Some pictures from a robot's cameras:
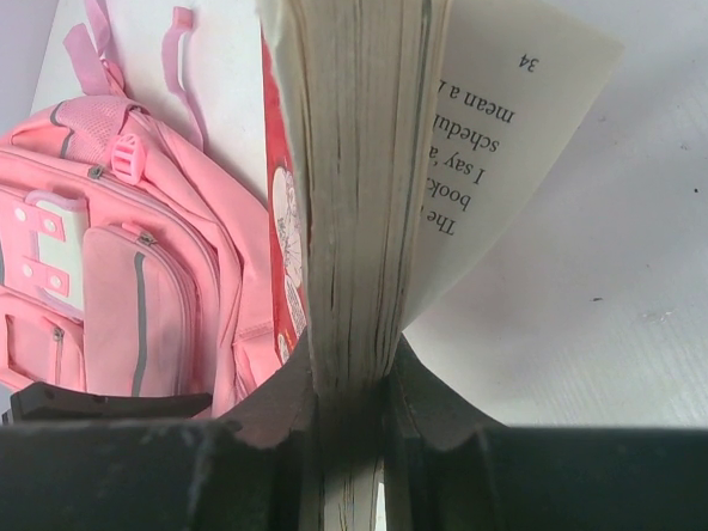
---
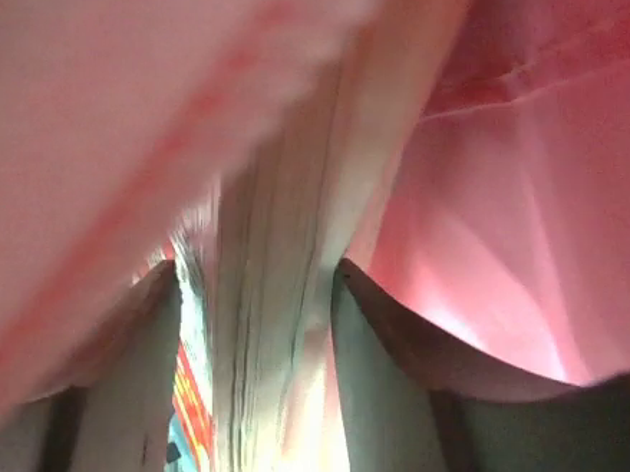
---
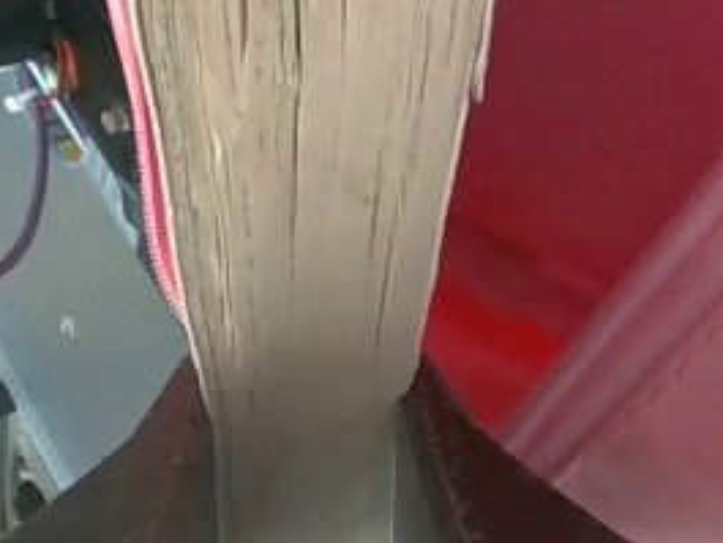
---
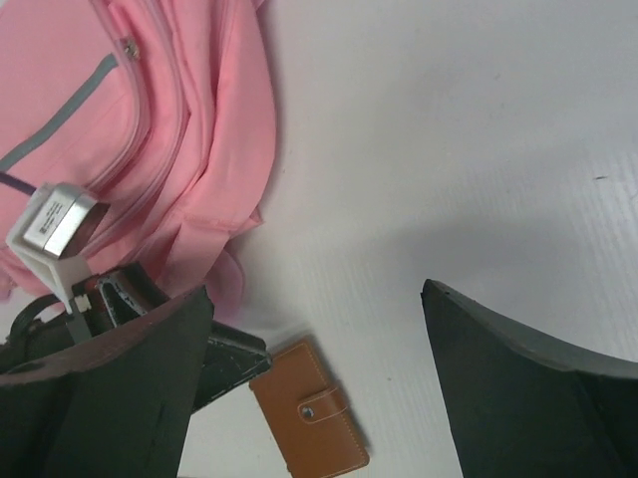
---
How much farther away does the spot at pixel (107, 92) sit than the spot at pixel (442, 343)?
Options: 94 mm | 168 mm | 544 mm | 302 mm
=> 168 mm
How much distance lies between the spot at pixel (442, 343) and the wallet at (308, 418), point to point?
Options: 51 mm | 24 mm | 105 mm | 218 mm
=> 218 mm
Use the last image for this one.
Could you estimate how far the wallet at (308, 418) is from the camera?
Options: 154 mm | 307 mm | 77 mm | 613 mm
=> 307 mm
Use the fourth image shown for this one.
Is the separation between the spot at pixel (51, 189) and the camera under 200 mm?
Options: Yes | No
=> No
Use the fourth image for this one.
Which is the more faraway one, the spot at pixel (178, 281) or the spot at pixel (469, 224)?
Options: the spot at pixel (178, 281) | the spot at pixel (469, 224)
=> the spot at pixel (178, 281)
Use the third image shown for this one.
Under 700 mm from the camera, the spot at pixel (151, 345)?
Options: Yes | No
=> Yes
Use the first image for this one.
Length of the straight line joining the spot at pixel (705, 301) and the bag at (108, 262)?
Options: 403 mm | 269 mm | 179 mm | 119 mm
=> 403 mm
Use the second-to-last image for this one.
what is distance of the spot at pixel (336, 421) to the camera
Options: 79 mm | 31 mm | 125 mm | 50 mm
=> 125 mm
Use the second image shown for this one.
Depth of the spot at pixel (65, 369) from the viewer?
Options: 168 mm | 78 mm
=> 78 mm
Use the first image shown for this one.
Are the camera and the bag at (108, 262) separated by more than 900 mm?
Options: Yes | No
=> No
